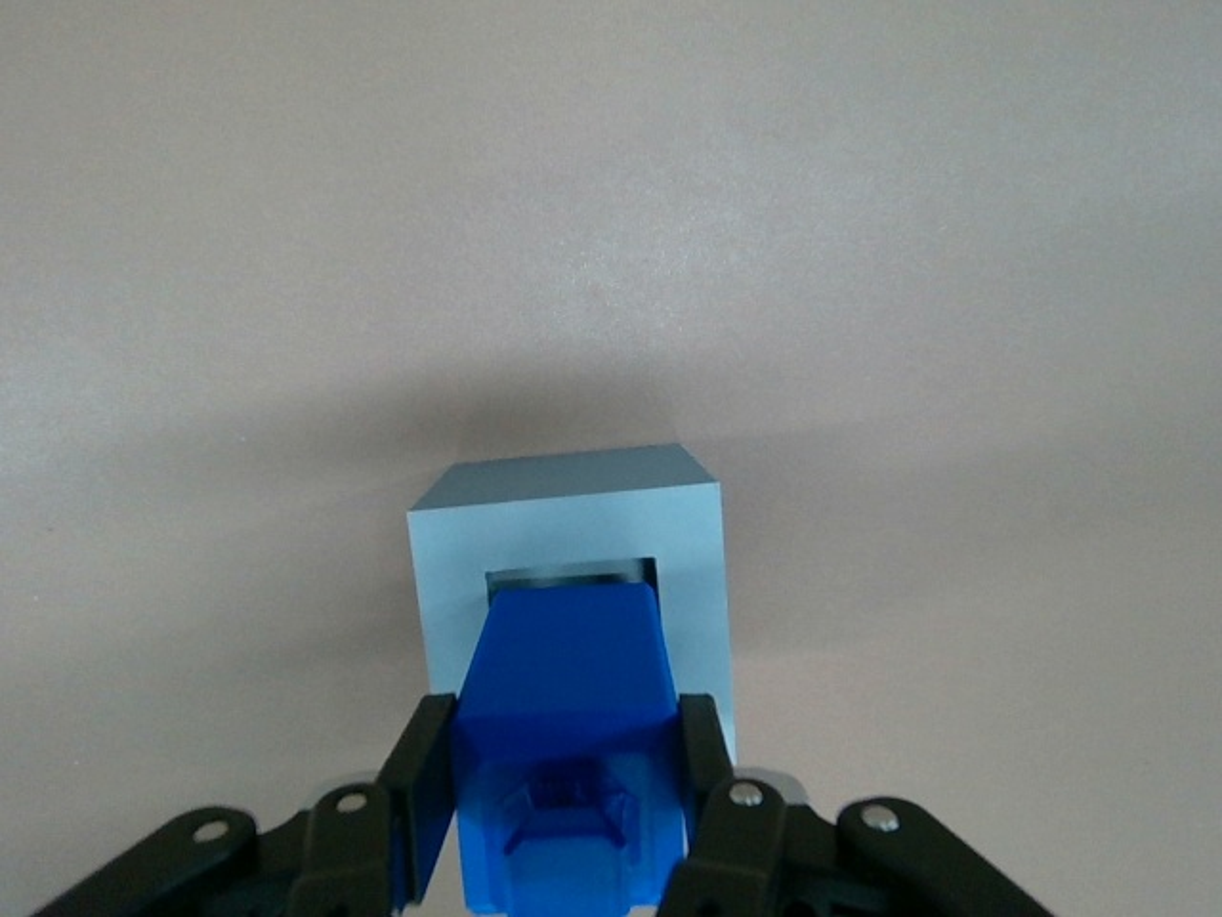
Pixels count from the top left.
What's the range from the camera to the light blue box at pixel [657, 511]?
20.3 cm
